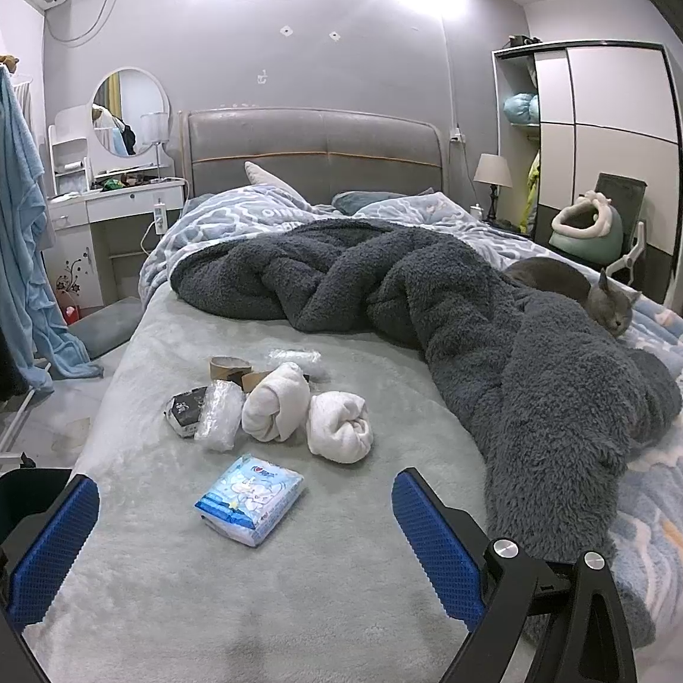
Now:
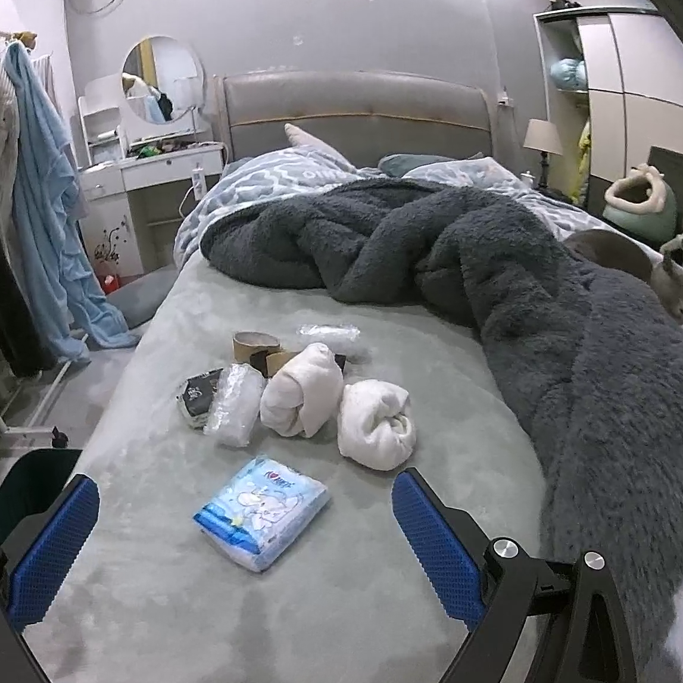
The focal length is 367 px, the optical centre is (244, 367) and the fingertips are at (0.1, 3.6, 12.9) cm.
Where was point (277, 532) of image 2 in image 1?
[267, 512]
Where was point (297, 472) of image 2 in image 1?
[277, 466]
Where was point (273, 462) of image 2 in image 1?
[256, 459]
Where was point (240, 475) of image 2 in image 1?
[230, 470]
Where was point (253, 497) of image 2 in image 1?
[244, 486]
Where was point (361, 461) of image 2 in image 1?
[328, 456]
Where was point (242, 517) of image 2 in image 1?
[237, 502]
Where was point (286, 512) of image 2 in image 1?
[272, 496]
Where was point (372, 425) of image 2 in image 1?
[337, 426]
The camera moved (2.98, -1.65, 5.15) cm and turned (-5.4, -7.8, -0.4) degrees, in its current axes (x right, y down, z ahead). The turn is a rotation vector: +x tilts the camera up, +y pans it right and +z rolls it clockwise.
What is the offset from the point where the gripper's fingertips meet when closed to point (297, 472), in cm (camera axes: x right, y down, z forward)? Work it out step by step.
Same point in image 1: (277, 466)
Lens distortion: small
With the camera's turn undone = (277, 466) rotated by (5.4, 7.8, 0.4) degrees = (327, 432)
Parallax in y = 432 - 472 = -40 px
Pixels from centre = 432 - 367 = 65 px
Depth = (focal length * move down - pixels from centre * move ahead) / parallax = (367 * (-1.65) - 65 * 5.15) / (-40) = (-605.55 - 334.75) / (-40) = -940.3 / (-40) = 23.5 cm
Right of the camera ~ 3.5 cm
Down from the camera ~ 6.9 cm
Offset = (right, down, depth) - fingertips = (3.5, 6.9, 23.5) - (0.1, 3.6, 12.9) = (3.4, 3.3, 10.6) cm
Between the fingers? no
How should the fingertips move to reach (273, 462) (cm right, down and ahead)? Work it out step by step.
Same point in image 1: (256, 459)
Lens distortion: small
With the camera's turn undone = (256, 459) rotated by (5.4, 7.8, 0.4) degrees = (305, 424)
Parallax in y = 424 - 462 = -38 px
Pixels from centre = 424 - 367 = 57 px
Depth = (focal length * move down - pixels from centre * move ahead) / parallax = (367 * (-1.65) - 57 * 5.15) / (-38) = (-605.55 - 293.55) / (-38) = -899.1 / (-38) = 23.7 cm
Right of the camera ~ 1.9 cm
Down from the camera ~ 6.3 cm
Offset = (right, down, depth) - fingertips = (1.9, 6.3, 23.7) - (0.1, 3.6, 12.9) = (1.8, 2.7, 10.8) cm
Between the fingers? no
